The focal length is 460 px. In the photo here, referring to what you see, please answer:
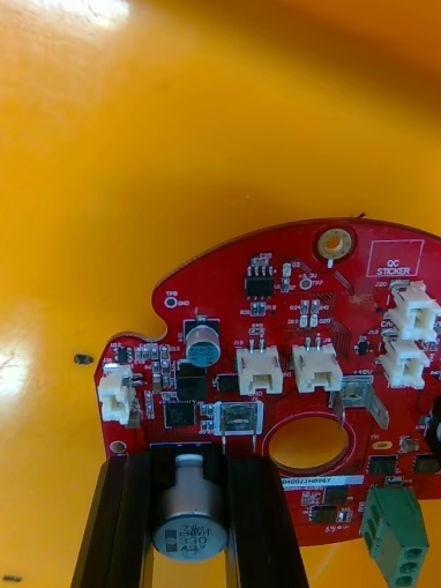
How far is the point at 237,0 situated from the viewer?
8.4cm

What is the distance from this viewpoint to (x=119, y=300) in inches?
4.28

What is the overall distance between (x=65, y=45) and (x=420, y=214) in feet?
0.288

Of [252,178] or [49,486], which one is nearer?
[252,178]

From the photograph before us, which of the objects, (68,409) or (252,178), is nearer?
(252,178)

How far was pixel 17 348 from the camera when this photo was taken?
11.0 centimetres

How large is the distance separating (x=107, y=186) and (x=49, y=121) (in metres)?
0.018

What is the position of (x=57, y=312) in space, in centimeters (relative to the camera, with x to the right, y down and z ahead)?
(-3.9, 0.4, 10.8)

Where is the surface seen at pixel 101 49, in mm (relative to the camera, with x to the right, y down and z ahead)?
(-23, -48, 84)

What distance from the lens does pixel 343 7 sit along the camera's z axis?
88 mm

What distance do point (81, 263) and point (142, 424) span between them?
0.039 meters

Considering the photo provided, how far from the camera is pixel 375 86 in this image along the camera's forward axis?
0.313 ft

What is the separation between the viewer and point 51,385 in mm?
117

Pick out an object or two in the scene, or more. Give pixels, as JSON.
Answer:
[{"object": "round red circuit board", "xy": [308, 361]}]

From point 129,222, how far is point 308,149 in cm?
4.3

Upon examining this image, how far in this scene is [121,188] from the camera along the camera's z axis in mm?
97

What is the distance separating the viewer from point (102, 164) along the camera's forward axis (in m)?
0.094
